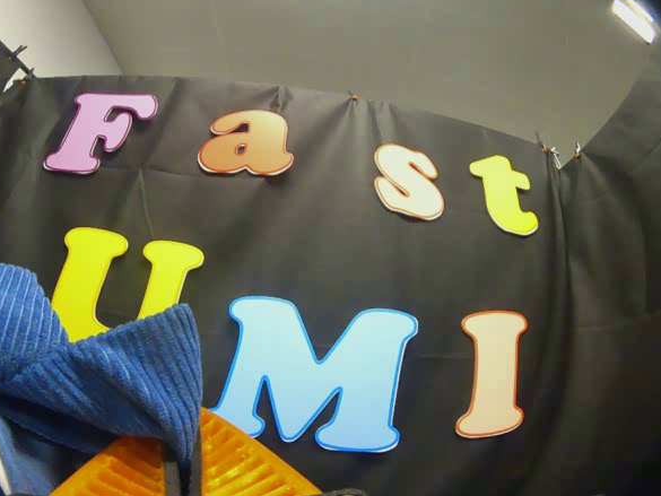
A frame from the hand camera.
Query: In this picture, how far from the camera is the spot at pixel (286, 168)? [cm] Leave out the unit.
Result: 81.9
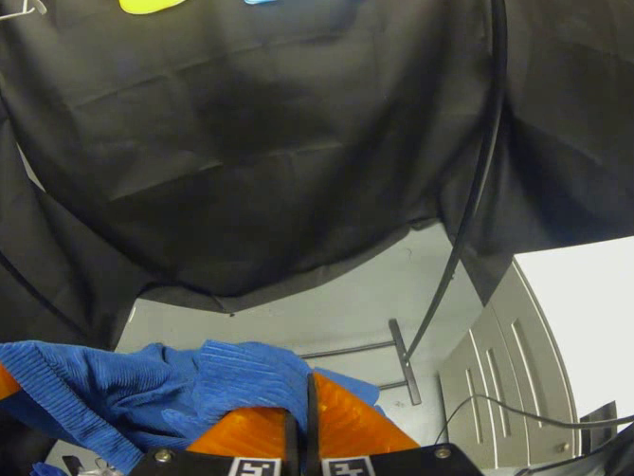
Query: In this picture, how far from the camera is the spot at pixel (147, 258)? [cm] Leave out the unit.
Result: 99.4
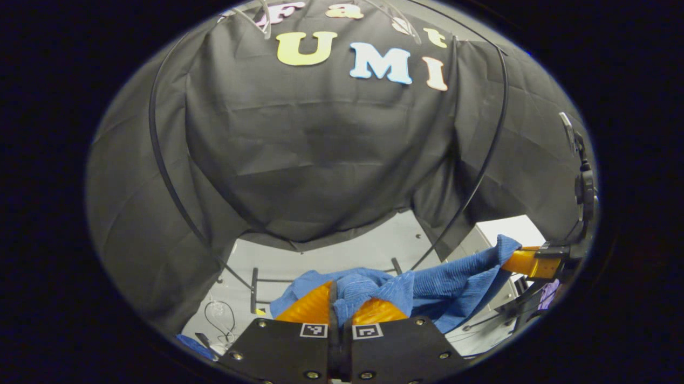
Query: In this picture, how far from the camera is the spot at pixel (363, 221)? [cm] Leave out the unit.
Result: 115.4
